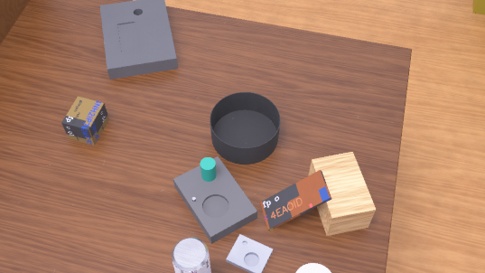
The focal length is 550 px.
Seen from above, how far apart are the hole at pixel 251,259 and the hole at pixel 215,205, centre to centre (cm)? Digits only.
10.9

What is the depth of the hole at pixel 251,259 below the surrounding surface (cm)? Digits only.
0.8

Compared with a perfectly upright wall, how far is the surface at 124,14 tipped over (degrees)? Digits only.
90

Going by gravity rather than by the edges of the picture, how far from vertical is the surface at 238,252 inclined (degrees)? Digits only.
89

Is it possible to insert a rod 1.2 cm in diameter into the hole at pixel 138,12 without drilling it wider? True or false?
True.

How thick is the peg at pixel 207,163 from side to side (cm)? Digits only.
2.6

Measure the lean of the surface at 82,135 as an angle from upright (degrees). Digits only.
0

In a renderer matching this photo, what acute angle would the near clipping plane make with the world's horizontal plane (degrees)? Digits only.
36

